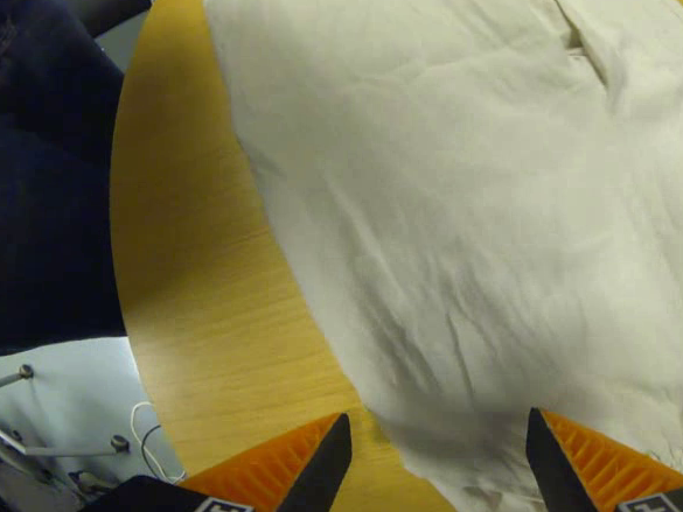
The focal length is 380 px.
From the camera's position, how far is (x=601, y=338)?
4.95 inches

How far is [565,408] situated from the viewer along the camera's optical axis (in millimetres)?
126

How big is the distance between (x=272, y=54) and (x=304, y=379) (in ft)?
0.57

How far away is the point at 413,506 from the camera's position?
5.01 inches

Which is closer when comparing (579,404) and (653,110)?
(579,404)

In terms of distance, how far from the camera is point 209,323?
147 millimetres

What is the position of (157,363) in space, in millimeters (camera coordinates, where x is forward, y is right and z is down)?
(147, -85, 52)

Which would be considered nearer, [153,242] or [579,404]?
[579,404]

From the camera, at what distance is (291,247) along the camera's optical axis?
0.486 feet

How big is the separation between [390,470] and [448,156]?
151mm

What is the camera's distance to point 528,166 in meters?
0.14

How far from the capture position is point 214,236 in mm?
152

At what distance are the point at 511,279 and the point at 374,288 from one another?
2.12 inches

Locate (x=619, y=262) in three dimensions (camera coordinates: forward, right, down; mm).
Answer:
(129, 118, 3)

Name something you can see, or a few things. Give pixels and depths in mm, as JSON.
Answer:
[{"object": "cream trousers", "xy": [507, 182], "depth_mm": 141}, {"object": "wooden bench", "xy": [203, 300], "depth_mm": 149}]

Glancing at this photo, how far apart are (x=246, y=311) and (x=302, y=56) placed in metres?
0.14

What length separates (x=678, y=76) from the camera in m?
0.15
